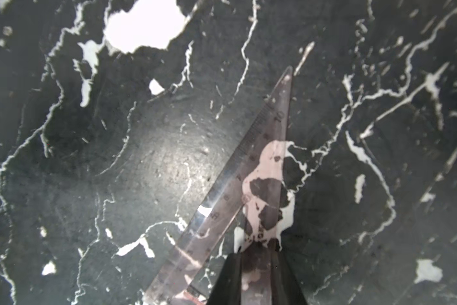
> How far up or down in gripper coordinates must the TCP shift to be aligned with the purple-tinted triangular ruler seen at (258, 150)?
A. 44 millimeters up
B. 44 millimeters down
A. 44 millimeters up
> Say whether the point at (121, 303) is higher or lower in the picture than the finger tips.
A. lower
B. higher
A. lower
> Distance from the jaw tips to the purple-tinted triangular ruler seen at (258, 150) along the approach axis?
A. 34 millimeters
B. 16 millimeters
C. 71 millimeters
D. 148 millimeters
B. 16 millimeters
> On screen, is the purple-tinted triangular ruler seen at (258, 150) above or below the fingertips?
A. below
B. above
B. above
